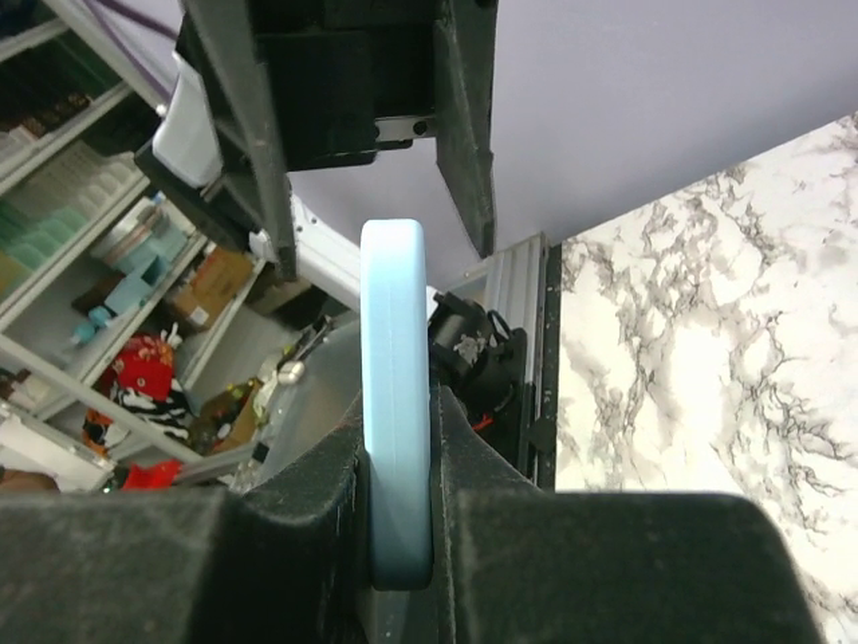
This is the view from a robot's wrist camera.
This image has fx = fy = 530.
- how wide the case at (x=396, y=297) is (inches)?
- 0.5 inches
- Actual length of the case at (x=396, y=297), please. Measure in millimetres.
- 66 millimetres
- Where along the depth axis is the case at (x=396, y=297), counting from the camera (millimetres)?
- 95 millimetres
